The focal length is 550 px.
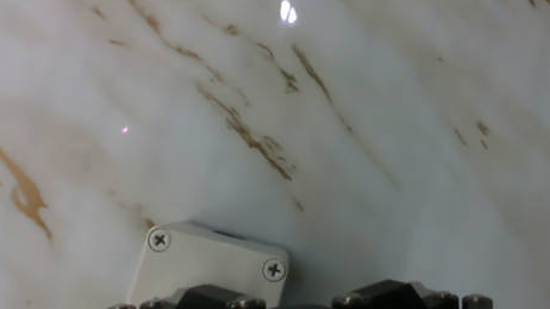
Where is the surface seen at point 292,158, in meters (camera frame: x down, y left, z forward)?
(0.002, -0.012, 0.365)

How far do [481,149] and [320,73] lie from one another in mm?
121

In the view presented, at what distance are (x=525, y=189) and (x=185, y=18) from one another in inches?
10.08

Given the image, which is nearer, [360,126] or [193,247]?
[193,247]

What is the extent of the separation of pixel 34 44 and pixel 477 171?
308 mm

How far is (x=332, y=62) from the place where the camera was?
37.0cm

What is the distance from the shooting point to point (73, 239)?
0.362 metres

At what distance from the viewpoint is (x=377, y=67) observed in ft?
1.210

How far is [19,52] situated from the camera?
0.373 metres

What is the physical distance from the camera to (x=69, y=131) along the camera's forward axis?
36.8cm

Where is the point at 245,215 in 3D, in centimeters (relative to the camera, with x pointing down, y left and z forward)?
(4.0, 1.9, 36.2)

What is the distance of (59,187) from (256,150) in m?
0.128

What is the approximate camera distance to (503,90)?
14.40 inches

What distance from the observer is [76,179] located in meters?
0.365

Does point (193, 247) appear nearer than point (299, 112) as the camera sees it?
Yes

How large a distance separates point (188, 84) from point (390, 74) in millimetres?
137

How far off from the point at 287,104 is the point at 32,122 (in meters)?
0.167

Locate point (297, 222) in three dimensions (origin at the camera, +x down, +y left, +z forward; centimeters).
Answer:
(4.5, -1.5, 36.1)

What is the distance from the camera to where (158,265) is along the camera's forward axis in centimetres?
27.8

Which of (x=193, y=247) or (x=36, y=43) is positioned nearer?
(x=193, y=247)

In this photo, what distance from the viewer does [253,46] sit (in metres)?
0.371
